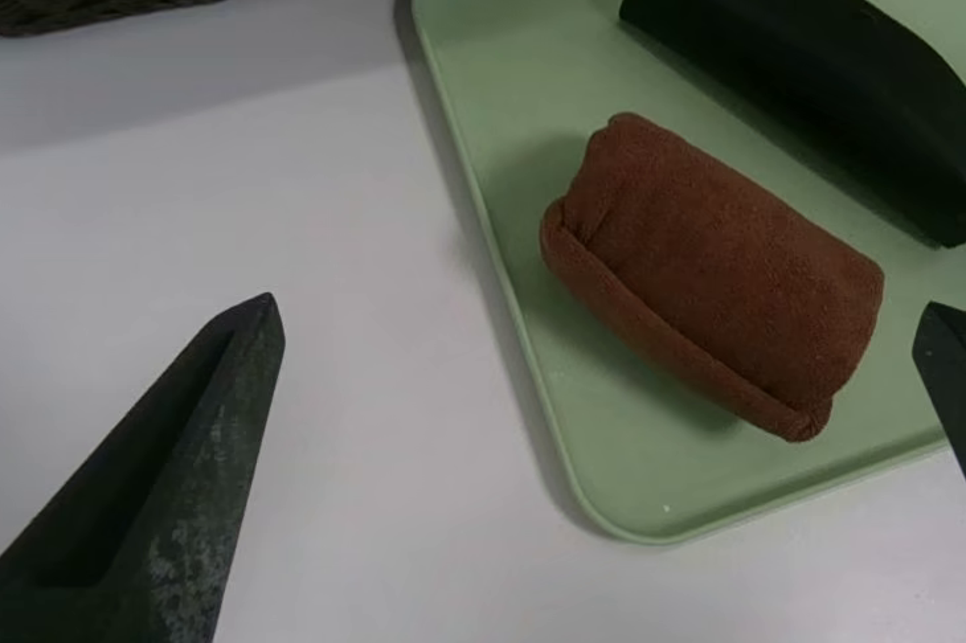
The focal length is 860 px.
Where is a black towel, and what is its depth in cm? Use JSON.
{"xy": [817, 94], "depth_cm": 34.3}
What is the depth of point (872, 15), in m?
0.354
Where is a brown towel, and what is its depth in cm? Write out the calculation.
Location: (715, 274)
Edge pixels: (567, 189), (857, 368)
Apparent span = √((857 − 567)² + (368 − 189)²) = 341 px
True span ≈ 11.4 cm
Distance from the camera = focal length × true span / apparent span = 860 × 11.4 / 341 = 28.8 cm
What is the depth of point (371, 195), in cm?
34.2
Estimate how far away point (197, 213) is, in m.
0.331
